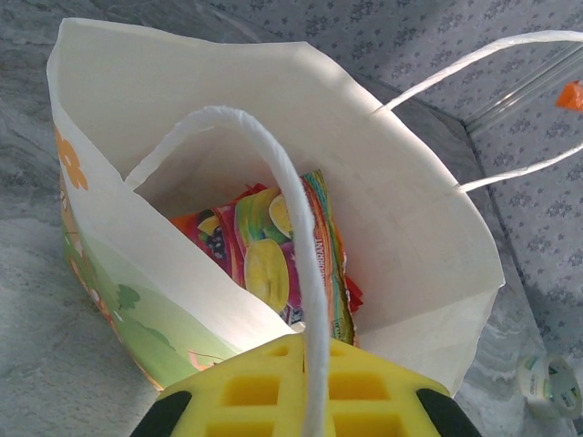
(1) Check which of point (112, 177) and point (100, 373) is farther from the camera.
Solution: point (100, 373)
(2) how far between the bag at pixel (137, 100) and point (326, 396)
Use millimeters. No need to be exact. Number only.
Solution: 157
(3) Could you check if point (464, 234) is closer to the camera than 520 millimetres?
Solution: Yep
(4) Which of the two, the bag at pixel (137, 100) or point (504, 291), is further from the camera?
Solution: point (504, 291)
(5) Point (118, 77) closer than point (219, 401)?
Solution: Nope
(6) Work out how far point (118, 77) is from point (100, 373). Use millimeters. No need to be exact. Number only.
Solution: 263
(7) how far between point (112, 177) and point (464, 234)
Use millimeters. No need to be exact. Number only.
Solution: 209
